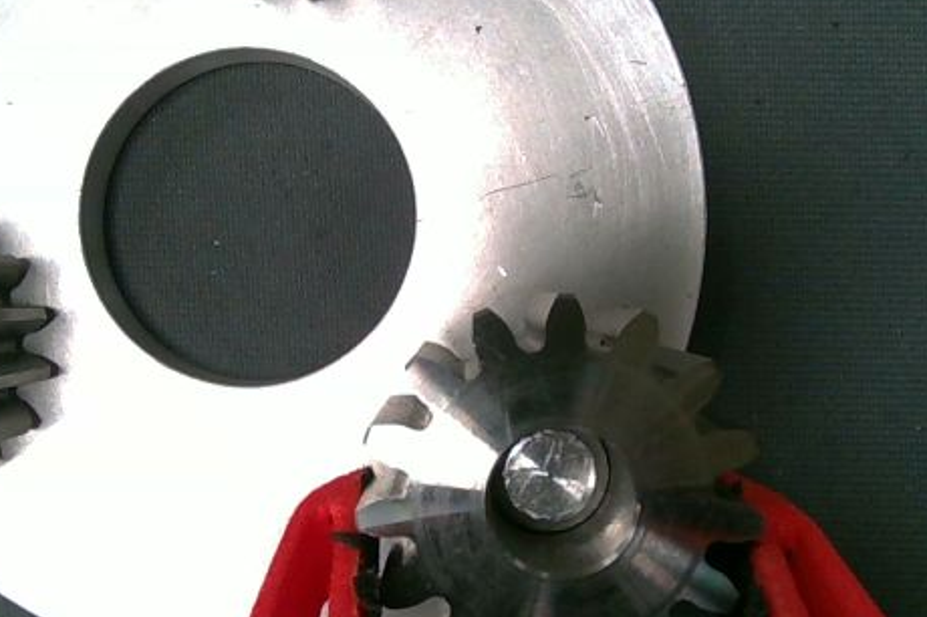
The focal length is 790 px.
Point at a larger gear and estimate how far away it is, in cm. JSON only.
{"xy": [567, 609], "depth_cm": 7.7}
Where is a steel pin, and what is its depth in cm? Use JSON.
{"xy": [547, 476], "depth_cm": 7.9}
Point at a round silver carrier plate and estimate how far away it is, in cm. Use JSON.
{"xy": [573, 115], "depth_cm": 11.5}
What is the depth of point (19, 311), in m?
0.112
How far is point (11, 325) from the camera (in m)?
0.110
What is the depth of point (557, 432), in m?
0.079
